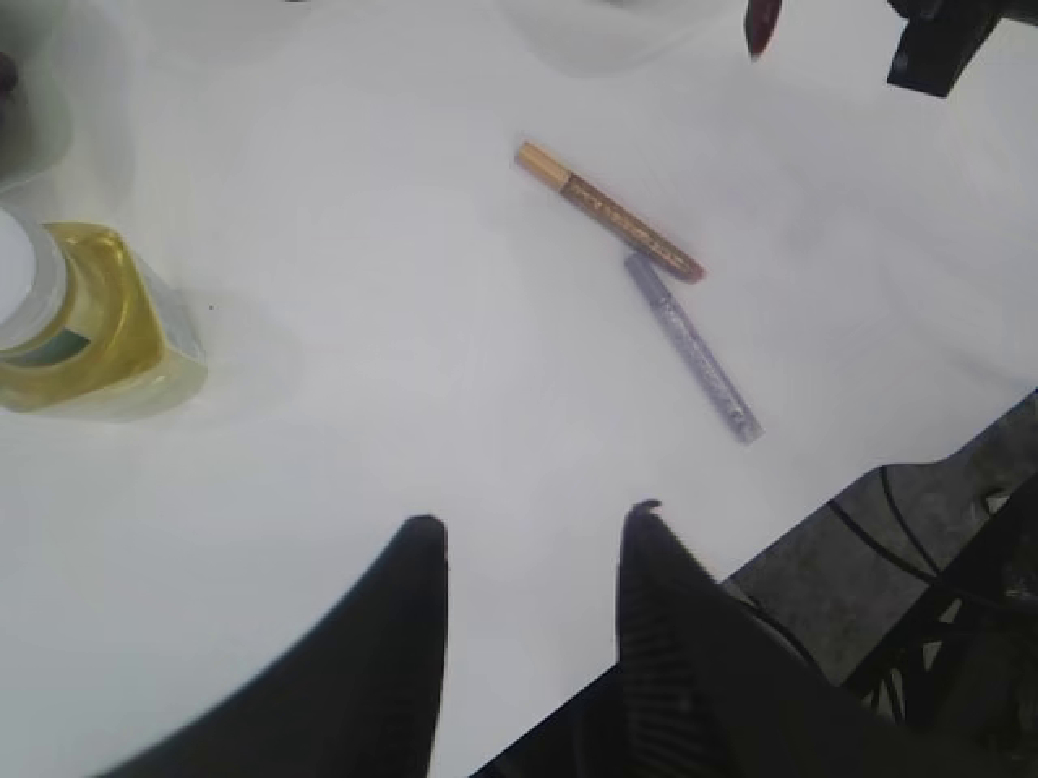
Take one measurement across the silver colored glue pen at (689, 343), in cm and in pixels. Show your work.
Physical size ≈ 13.0 cm
Edge pixels: (630, 256), (754, 440)
Size in the image = √((754 - 630)² + (440 - 256)²) = 222 px
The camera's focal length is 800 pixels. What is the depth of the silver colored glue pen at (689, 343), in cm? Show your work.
Depth = focal length × physical size / size in the image = 800 × 13.0 / 222 = 46.8 cm
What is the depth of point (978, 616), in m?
0.499
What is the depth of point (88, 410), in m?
0.318
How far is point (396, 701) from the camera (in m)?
0.081
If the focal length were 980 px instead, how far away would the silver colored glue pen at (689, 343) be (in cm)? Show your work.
Depth = focal length × physical size / size in the image = 980 × 13.0 / 222 = 57.4 cm
